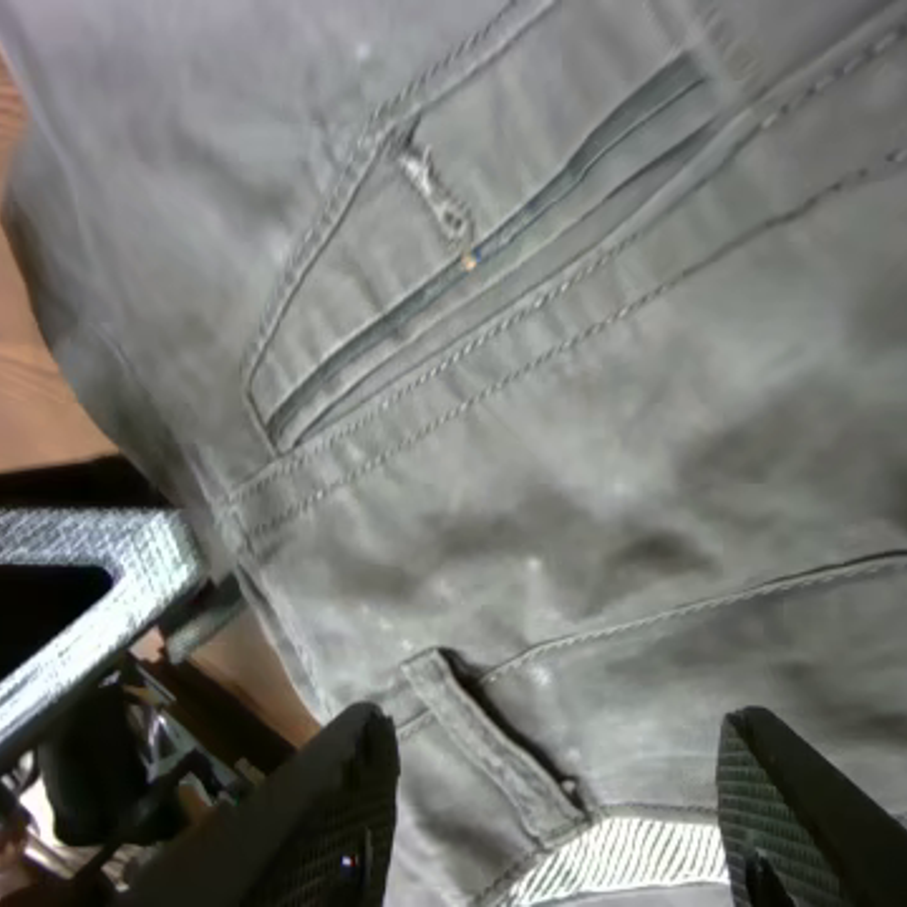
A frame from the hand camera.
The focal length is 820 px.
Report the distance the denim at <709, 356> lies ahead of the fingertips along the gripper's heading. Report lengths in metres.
about 0.047 metres
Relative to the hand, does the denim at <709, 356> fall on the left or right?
right
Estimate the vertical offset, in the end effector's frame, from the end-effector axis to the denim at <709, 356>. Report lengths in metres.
0.033 metres up
